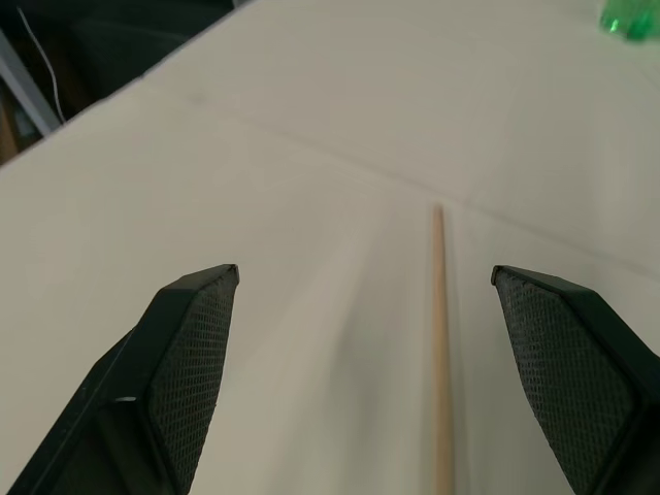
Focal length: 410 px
Prompt: i need the depth for the point at column 497, row 209
Roughly is fine.
Response: 0.23 m.

Prompt: ok so the point at column 440, row 216 and the point at column 561, row 361, which one is further away from the camera in this shot
Response: The point at column 440, row 216.

Prompt: Now determine: the point at column 373, row 185 or the point at column 329, row 420, which is farther from the camera?
Response: The point at column 373, row 185.

Prompt: Guess how far the point at column 570, row 306 is from the lens. Roughly is fine.
Response: 0.07 m.

